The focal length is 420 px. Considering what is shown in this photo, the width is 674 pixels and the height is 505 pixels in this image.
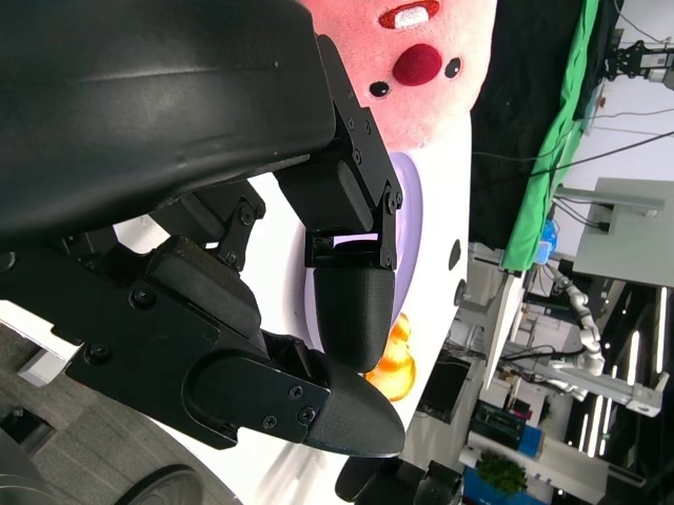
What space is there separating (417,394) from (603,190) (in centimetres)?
116.7

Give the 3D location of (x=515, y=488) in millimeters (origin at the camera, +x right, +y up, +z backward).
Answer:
(2024, -2772, -4844)

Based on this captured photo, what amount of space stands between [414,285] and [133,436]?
3.124ft

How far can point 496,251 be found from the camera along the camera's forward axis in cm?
107.4

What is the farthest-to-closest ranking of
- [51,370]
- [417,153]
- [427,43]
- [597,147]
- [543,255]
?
[597,147], [543,255], [51,370], [417,153], [427,43]

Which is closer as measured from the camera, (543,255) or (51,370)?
(51,370)

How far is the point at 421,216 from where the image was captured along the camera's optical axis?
0.451m

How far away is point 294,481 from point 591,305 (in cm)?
241.1

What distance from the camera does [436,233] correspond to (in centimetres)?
60.1

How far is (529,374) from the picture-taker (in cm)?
252.9

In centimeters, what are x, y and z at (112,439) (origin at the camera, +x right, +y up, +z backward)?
(-58.3, -47.3, -104.5)

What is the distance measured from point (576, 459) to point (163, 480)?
5.124 metres

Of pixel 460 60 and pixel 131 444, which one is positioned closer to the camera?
pixel 460 60

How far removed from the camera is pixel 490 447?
510.4 centimetres

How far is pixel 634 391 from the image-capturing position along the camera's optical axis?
2081 mm

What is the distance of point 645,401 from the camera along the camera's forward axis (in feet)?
6.726

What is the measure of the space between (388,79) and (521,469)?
579.3 centimetres

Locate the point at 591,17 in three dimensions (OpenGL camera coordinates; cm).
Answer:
(46.5, 44.2, -77.4)

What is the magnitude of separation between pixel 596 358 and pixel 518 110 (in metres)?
1.747

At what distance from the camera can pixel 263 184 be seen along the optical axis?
245 millimetres

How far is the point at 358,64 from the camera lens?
0.200 metres

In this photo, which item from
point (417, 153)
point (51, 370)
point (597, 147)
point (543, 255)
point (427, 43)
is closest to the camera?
point (427, 43)
